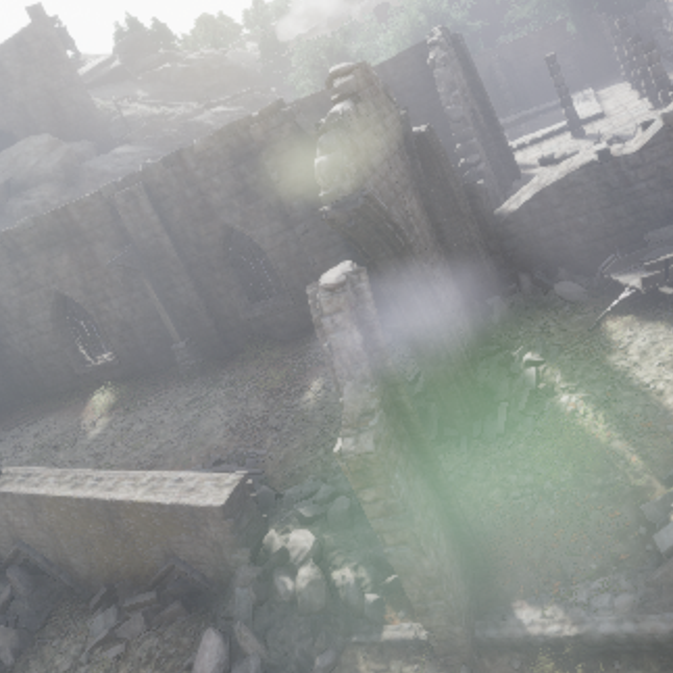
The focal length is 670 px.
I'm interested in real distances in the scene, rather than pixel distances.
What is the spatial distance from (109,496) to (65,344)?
1354 centimetres

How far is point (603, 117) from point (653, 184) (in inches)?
596

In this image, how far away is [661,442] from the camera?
11836 mm

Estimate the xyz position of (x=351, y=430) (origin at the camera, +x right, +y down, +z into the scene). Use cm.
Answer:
(22, 125, 982)

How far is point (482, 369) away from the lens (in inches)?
585

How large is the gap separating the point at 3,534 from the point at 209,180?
10.9 metres

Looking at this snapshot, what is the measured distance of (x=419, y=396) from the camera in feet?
51.4

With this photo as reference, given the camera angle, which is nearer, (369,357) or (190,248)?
(369,357)

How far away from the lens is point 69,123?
5508cm

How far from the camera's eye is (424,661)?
1114cm

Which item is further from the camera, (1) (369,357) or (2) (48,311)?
(2) (48,311)

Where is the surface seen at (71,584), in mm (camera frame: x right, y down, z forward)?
(-5493, 5002, 15213)

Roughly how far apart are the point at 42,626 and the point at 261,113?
44.7 feet

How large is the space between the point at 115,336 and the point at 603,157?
57.5 ft

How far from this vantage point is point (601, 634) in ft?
32.2

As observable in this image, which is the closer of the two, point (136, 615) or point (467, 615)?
point (467, 615)

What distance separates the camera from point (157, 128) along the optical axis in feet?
182

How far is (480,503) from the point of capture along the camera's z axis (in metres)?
12.7

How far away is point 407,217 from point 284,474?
6.49 m

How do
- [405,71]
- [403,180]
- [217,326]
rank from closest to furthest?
1. [403,180]
2. [217,326]
3. [405,71]

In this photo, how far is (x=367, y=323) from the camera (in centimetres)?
1011

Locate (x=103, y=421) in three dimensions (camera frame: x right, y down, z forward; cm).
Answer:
(-734, 251, 2212)

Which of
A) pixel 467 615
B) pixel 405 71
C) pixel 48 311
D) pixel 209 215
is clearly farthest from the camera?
pixel 405 71
